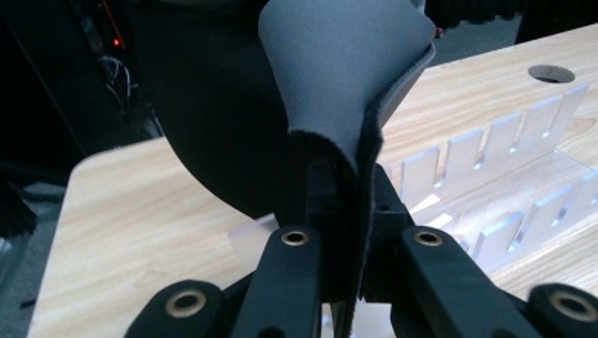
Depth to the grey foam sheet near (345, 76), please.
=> roughly 79 millimetres
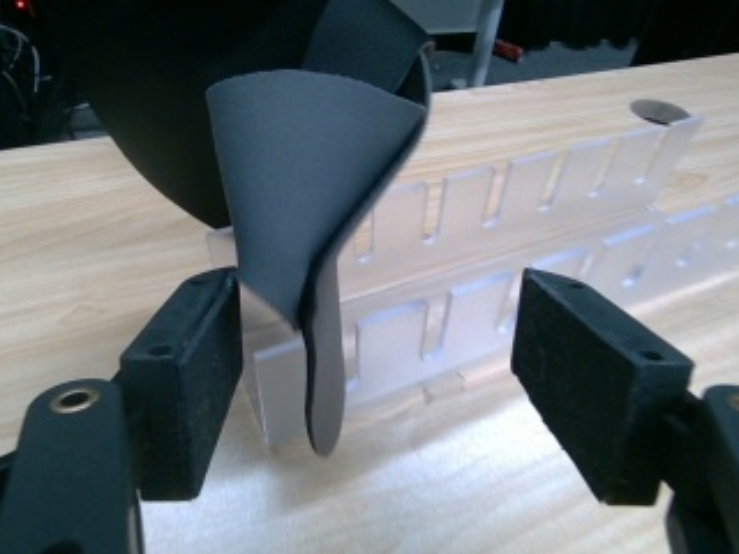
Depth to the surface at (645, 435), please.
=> roughly 75 millimetres
